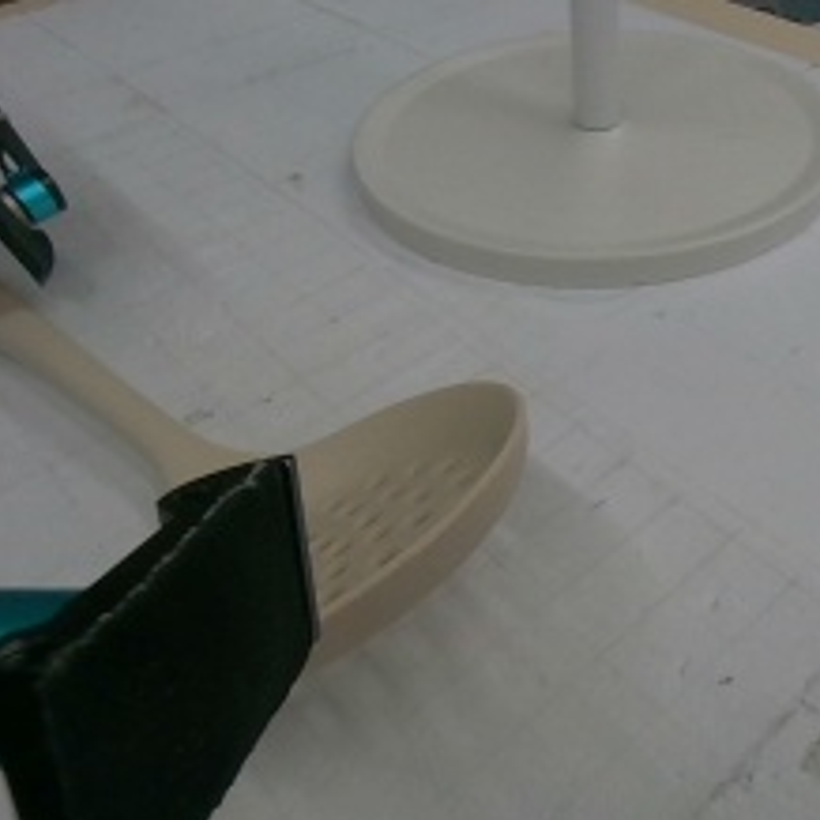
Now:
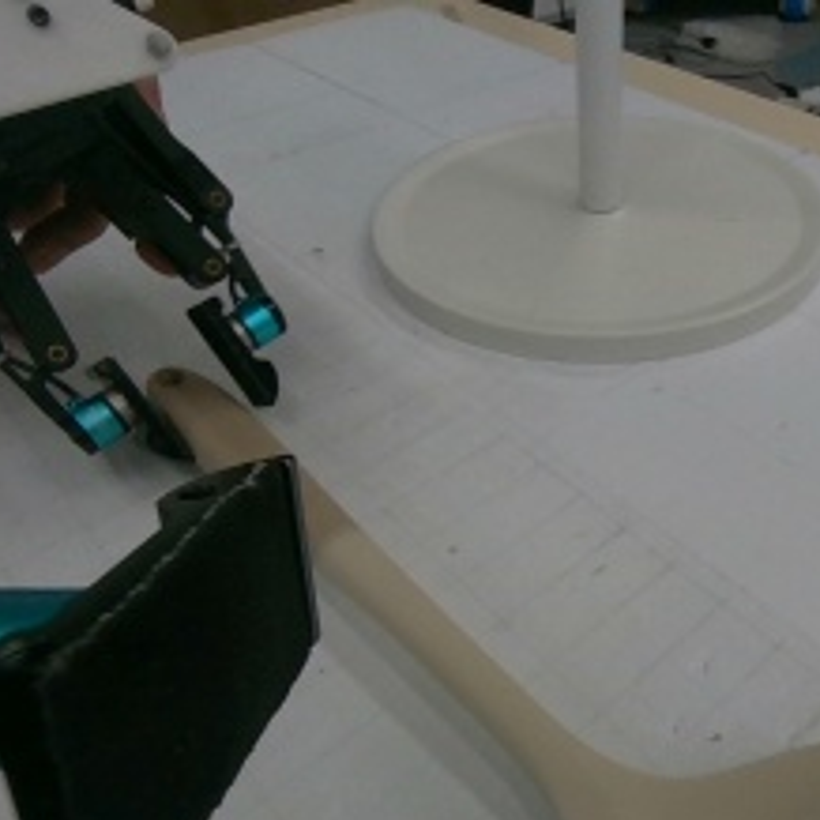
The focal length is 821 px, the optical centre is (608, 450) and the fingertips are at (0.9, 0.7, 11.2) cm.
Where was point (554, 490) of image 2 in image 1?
[549, 422]
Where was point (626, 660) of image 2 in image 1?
[628, 598]
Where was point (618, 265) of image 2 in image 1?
[616, 184]
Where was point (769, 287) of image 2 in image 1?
[778, 206]
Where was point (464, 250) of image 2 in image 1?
[451, 171]
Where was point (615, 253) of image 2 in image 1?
[612, 173]
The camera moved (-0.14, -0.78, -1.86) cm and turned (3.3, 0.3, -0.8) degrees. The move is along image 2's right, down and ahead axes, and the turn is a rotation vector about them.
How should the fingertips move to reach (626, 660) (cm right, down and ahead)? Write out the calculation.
In image 1: (628, 598)
Lens distortion: small, but the shift is too small to rely on once the turn is undone
Depth ~ 21.5 cm
Right of the camera = (x - centre x) * depth / focal length = (626 - 608) * 21.5 / 821 = 0.5 cm
Down from the camera = (y - centre y) * depth / focal length = (660 - 450) * 21.5 / 821 = 5.5 cm
Offset = (right, down, depth) - fingertips = (0.5, 5.5, 21.5) - (0.9, 0.7, 11.2) = (-0.4, 4.8, 10.3) cm
Between the fingers? no
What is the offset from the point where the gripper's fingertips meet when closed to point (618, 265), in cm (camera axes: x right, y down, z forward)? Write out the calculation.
In image 1: (616, 184)
Lens distortion: small
Without the rotation = (616, 184) rotated by (-3.3, -0.3, 0.8) degrees = (615, 235)
Disparity in y = 235 - 265 = -30 px
Pixels from centre = 235 - 450 = -215 px
Depth = (focal length * move down - pixels from centre * move ahead) / disparity = (821 * (-0.78) - (-215) * (-1.86)) / (-30) = (-640.38 - 399.9) / (-30) = -1040.28 / (-30) = 34.7 cm
Right of the camera = (x - centre x) * depth / focal length = (618 - 608) * 34.7 / 821 = 0.4 cm
Down from the camera = (y - centre y) * depth / focal length = (265 - 450) * 34.7 / 821 = -7.8 cm
Offset = (right, down, depth) - fingertips = (0.4, -7.8, 34.7) - (0.9, 0.7, 11.2) = (-0.5, -8.5, 23.5) cm
Between the fingers? no
